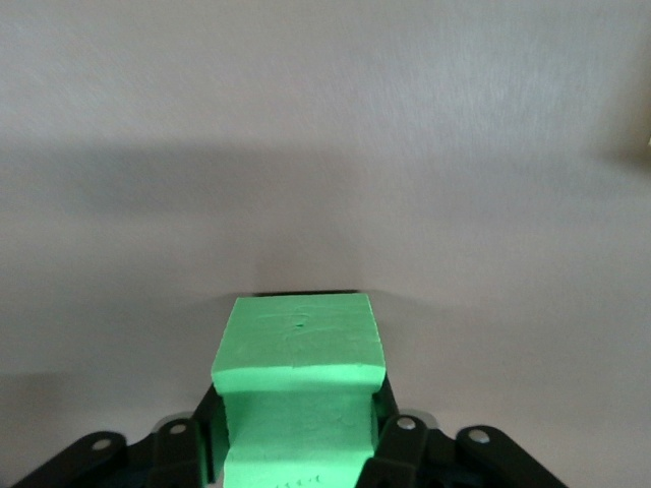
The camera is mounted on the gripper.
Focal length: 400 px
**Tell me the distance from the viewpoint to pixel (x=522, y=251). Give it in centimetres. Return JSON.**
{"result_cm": 19.0}

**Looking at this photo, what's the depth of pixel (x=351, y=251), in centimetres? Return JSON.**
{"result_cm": 18.8}

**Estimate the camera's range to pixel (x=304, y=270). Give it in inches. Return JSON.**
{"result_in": 7.5}

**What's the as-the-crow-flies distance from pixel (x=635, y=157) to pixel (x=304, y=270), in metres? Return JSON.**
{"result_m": 0.162}

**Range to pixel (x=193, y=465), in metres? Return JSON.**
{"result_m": 0.093}

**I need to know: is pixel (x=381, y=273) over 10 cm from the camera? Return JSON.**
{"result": true}

